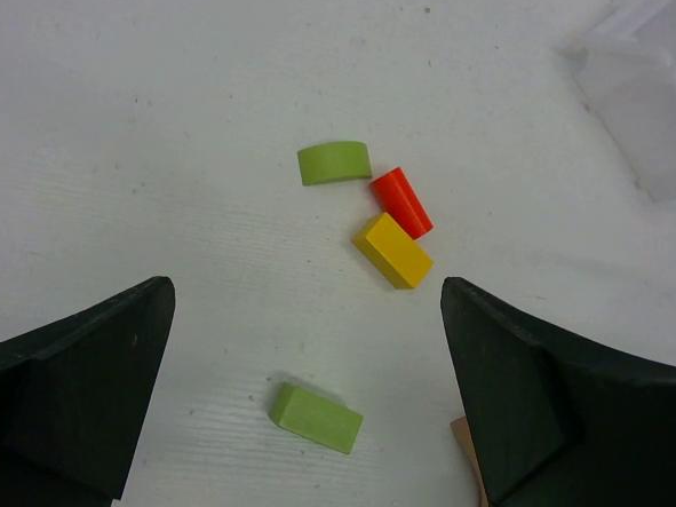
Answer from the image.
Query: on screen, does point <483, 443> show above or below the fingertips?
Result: below
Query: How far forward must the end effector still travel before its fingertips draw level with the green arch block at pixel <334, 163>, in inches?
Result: 6.3 inches
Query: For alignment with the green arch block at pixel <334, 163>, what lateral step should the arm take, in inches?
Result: right by 0.6 inches
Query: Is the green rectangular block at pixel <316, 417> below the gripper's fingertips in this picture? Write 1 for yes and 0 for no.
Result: 1
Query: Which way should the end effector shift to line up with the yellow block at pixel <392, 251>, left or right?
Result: right
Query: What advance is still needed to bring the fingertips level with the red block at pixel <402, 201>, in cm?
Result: 14.3 centimetres
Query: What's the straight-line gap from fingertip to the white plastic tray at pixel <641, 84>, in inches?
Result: 14.6 inches
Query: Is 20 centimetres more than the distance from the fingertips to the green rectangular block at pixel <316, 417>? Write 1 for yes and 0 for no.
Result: 1
